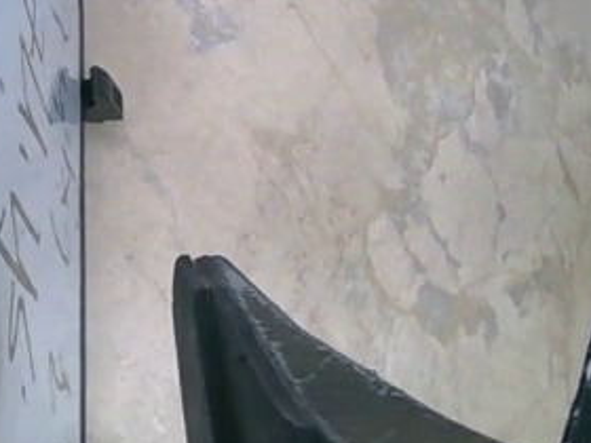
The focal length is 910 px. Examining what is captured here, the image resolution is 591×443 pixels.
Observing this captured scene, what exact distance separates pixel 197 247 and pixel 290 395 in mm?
300

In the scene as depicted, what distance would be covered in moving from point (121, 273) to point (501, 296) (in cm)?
19.7

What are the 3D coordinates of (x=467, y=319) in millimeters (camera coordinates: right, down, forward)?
(77, 45, 459)

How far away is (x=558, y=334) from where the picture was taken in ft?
1.597

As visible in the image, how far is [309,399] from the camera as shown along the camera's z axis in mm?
93

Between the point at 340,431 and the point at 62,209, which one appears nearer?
the point at 340,431

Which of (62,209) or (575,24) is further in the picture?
(575,24)

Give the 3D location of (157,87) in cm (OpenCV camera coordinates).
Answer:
(-6.1, -5.9, 39.8)

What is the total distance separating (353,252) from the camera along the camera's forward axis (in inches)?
17.05

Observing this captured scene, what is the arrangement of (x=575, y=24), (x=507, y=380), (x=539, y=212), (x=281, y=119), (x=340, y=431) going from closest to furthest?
1. (x=340, y=431)
2. (x=281, y=119)
3. (x=507, y=380)
4. (x=539, y=212)
5. (x=575, y=24)

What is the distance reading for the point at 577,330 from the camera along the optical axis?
49.4 cm

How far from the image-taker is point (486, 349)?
18.13 inches

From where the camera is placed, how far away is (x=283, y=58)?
43.8 cm

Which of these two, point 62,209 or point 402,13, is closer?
point 62,209

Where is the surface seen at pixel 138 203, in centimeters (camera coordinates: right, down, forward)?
(-6.7, -0.7, 38.0)

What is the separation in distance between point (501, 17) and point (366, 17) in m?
0.091

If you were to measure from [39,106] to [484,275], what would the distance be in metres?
0.291

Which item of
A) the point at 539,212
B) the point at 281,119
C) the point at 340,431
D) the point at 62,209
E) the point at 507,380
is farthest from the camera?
the point at 539,212

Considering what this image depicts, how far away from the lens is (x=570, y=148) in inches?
20.64

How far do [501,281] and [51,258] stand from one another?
0.921 feet

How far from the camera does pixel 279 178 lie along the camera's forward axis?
0.421 meters

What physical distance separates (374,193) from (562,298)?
0.380 feet

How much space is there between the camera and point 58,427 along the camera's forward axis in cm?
24.7
